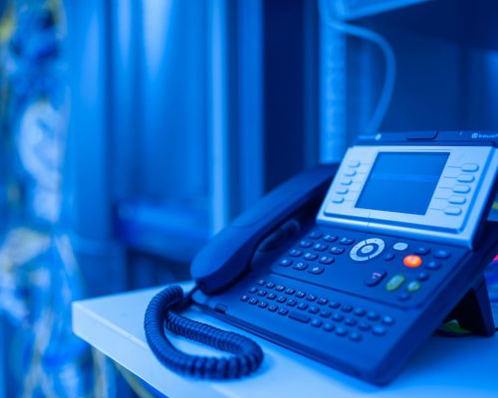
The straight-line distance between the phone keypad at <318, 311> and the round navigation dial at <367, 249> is 8.2 centimeters.
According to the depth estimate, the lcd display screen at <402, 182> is 78.0 centimeters from the camera.
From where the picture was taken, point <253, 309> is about 75.6 centimeters away.
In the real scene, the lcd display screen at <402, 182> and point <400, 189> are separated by 0.8 centimeters, point to point.
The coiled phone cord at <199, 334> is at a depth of 73.6 centimeters.
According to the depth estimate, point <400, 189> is 77.6 centimeters from the camera.
